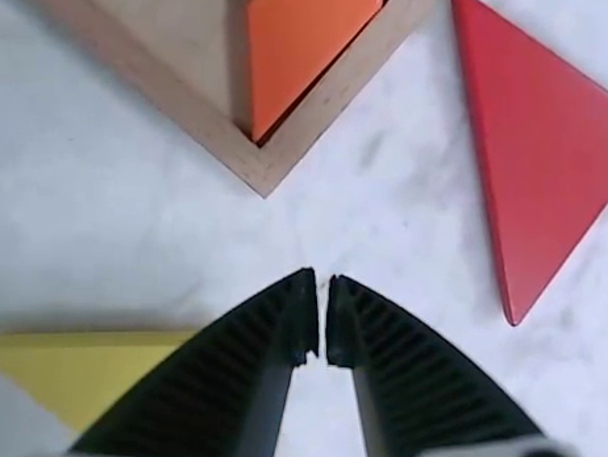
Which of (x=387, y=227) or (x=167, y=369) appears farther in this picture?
(x=387, y=227)

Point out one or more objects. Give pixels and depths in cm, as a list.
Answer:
- red triangle (544, 149): 15.9 cm

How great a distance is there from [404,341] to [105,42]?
0.112 m

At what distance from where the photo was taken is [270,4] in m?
0.150

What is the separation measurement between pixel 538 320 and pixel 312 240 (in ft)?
0.245

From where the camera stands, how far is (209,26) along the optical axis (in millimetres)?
159

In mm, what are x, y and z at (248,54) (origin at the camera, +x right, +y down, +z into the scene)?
(-15, -46, 158)

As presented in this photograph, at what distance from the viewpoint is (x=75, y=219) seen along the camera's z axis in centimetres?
17.6

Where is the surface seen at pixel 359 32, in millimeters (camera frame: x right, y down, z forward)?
(14, -51, 151)

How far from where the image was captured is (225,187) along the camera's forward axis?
0.565 ft

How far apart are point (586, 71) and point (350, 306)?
0.331 feet

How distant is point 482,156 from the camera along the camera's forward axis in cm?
16.3

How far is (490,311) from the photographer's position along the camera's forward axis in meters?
0.179

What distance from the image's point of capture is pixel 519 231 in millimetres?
165

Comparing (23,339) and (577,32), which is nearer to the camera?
(577,32)

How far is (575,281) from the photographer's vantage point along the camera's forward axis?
17.6cm

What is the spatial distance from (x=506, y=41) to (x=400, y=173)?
4.6 cm
